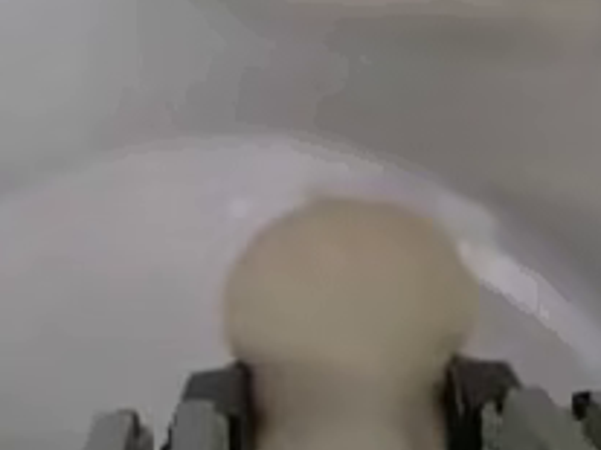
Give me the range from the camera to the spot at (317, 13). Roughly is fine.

Approximately 367 millimetres.

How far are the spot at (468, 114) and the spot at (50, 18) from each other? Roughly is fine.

Around 163 millimetres, point to point.

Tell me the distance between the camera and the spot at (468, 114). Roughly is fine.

The depth is 372 millimetres.

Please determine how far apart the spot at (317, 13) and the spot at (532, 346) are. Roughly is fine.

The distance is about 150 millimetres.

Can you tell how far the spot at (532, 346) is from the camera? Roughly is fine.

About 357 millimetres.

